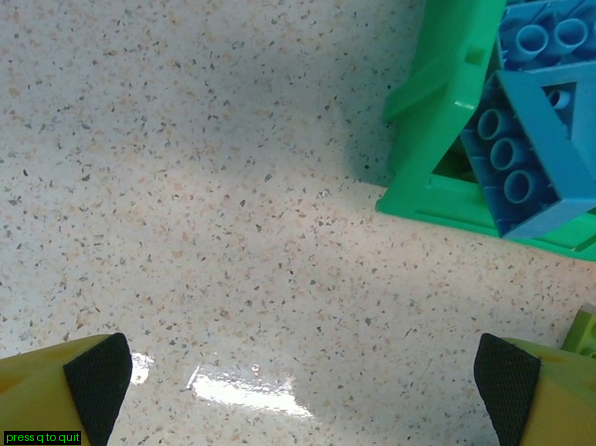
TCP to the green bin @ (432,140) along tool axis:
67 millimeters
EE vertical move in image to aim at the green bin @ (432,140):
up
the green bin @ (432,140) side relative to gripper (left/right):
right
